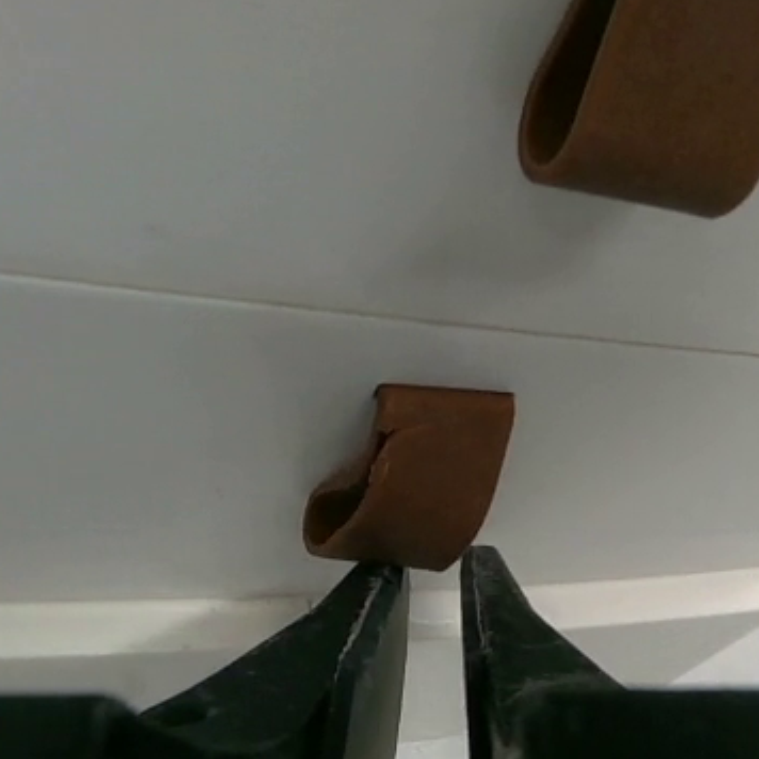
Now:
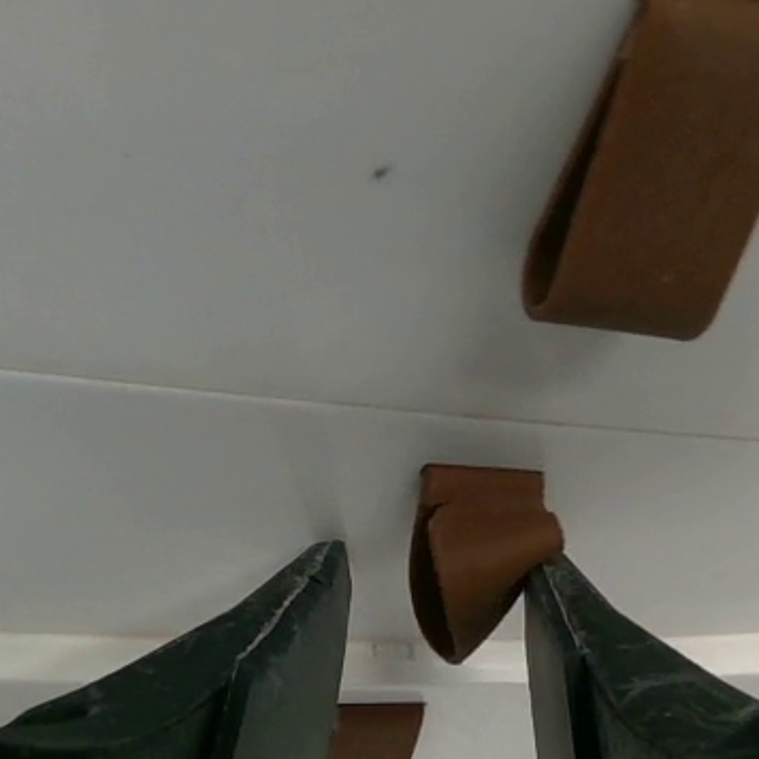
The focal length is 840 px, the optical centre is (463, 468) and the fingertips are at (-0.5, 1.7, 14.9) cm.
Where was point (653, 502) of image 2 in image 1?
[625, 426]
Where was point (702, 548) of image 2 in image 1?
[669, 480]
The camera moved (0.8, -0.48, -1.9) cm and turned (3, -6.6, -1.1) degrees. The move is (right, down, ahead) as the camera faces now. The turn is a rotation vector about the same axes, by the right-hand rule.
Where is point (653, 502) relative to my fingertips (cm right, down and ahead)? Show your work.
Match in image 1: (625, 426)
Lens distortion: small
Without the rotation = (625, 426) rotated by (-3, 6.6, 1.1) degrees = (728, 474)
Shift in x = 728 − 653 = 75 px
Pixels from centre = 728 − 463 = 265 px
Depth = (focal length × move right − pixels from centre × move ahead) ÷ shift = (840 × 0.8 − 265 × (-1.9)) ÷ 75 = (672 − (-503.5)) ÷ 75 = 1175.5 ÷ 75 = 15.7 cm
Right of the camera = (x − centre x) × depth ÷ focal length = (653 − 463) × 15.7 ÷ 840 = 3.6 cm
Down from the camera = (y − centre y) × depth ÷ focal length = (502 − 468) × 15.7 ÷ 840 = 0.6 cm
Offset = (right, down, depth) − fingertips = (3.6, 0.6, 15.7) − (-0.5, 1.7, 14.9) = (4.1, -1.1, 0.8) cm
Is that point where the fingertips would close? maybe
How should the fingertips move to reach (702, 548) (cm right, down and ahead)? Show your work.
Match in image 1: (669, 480)
Lens distortion: small
Without the rotation = (669, 480) rotated by (-3, 6.6, 1.1) degrees = (775, 530)
Shift in x = 775 − 702 = 73 px
Pixels from centre = 775 − 463 = 312 px
Depth = (focal length × move right − pixels from centre × move ahead) ÷ shift = (840 × 0.8 − 312 × (-1.9)) ÷ 73 = (672 − (-592.8)) ÷ 73 = 1264.8 ÷ 73 = 17.3 cm
Right of the camera = (x − centre x) × depth ÷ focal length = (702 − 463) × 17.3 ÷ 840 = 4.9 cm
Down from the camera = (y − centre y) × depth ÷ focal length = (548 − 468) × 17.3 ÷ 840 = 1.6 cm
Offset = (right, down, depth) − fingertips = (4.9, 1.6, 17.3) − (-0.5, 1.7, 14.9) = (5.4, -0.1, 2.4) cm
Is that point where the fingertips would close? no
